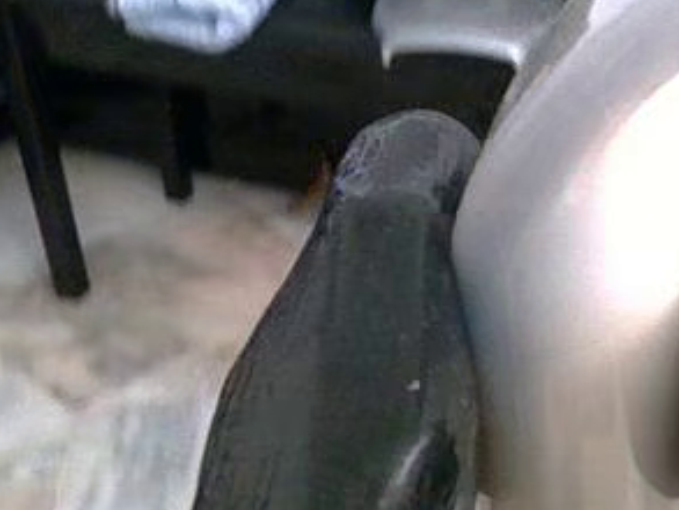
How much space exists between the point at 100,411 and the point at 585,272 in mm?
1075

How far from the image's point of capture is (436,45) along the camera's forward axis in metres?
0.766

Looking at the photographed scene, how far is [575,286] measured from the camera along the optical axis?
61 mm

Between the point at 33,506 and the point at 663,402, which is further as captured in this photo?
the point at 33,506

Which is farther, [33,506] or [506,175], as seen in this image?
[33,506]

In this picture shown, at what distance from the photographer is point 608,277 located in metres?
0.061

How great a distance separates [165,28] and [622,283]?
84.5 centimetres

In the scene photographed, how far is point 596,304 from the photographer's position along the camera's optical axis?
0.062 m

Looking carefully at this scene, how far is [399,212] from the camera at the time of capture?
0.232ft

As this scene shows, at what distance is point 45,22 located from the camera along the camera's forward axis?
0.970m

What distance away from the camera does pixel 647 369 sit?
66 millimetres

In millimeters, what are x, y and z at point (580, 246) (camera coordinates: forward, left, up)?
(60, -16, 1)

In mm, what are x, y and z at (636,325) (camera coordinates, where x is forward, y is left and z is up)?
(63, -21, -5)

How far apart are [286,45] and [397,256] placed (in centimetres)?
80.6

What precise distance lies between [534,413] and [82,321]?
1190 millimetres

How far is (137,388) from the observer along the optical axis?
1.111m

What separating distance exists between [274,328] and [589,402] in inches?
0.93

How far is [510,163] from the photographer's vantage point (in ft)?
0.196

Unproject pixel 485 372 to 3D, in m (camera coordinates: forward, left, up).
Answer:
(0.069, -0.011, -0.009)
